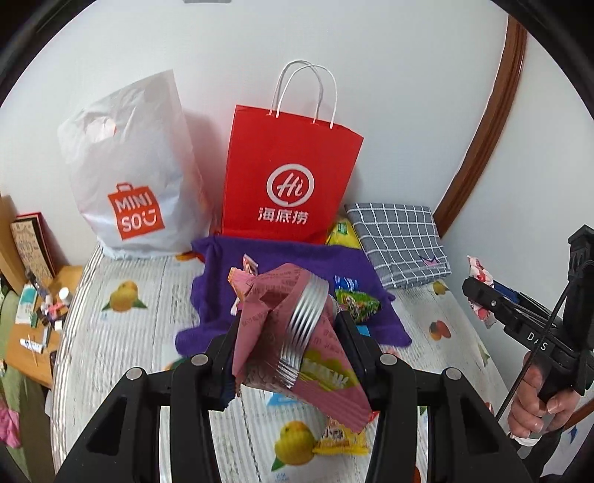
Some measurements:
Q1. Judge whether the spot at (x=168, y=306) lies more than 20 cm away from the camera. Write 1 for yes and 0 for no.
A1. 1

Q2. Estimate the distance from the camera to the spot at (x=314, y=140).
A2. 33.7 cm

Q3. nearer the camera? the spot at (x=331, y=136) or the spot at (x=248, y=420)
A3. the spot at (x=248, y=420)

Q4. Estimate the true distance between the spot at (x=286, y=96) and the spot at (x=248, y=420).
A4. 52.8 cm

